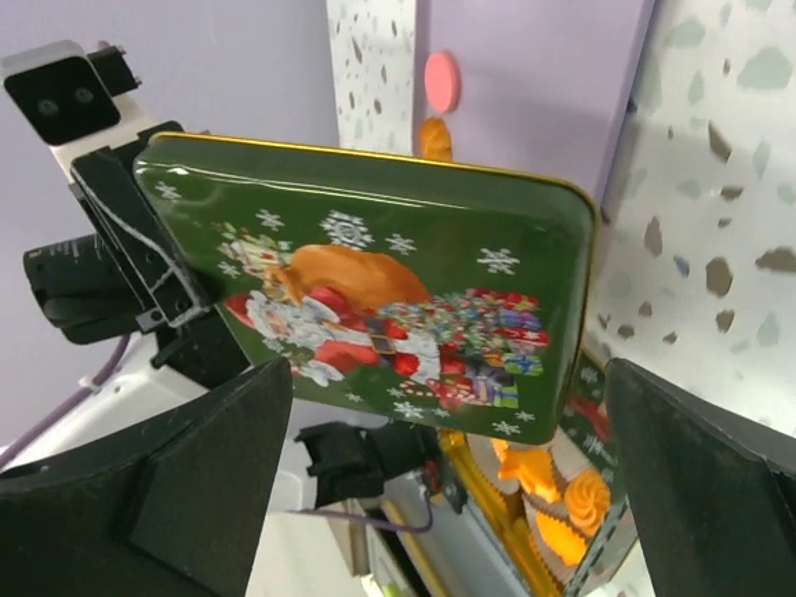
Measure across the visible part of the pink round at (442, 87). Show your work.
Real size ~ 4.2 cm
Opposite edges: (442, 53), (442, 112)
Apparent size = 112 - 53 = 59 px
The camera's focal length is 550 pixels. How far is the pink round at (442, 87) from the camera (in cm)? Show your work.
Depth = focal length * real size / apparent size = 550 * 4.2 / 59 = 39.2 cm
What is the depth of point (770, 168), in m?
0.22
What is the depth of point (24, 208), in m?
0.59
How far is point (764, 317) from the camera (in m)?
0.24
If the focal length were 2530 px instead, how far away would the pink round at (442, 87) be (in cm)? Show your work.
Depth = focal length * real size / apparent size = 2530 * 4.2 / 59 = 180.1 cm
